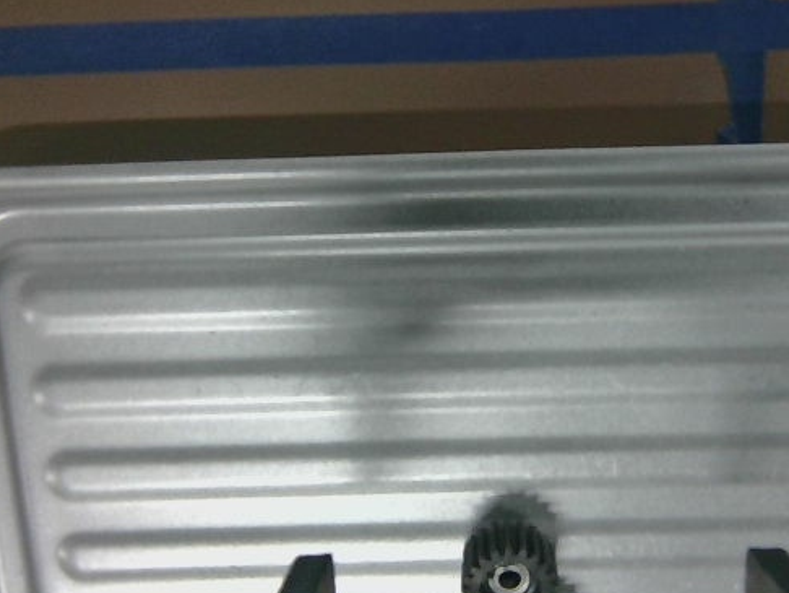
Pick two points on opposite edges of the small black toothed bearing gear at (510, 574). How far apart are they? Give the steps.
Real size ≈ 2.1 cm
Opposite edges: (461, 574), (556, 574)
Size in pixels = 556 - 461 = 95 px
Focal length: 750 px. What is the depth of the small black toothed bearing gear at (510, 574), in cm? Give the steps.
Distance from the camera = focal length × real size / size in pixels = 750 × 2.1 / 95 = 16.6 cm
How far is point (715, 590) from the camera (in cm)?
17.7
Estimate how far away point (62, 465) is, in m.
0.172
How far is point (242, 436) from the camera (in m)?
0.171
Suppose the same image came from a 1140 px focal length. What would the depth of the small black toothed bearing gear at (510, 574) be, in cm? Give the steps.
Distance from the camera = focal length × real size / size in pixels = 1140 × 2.1 / 95 = 25.2 cm
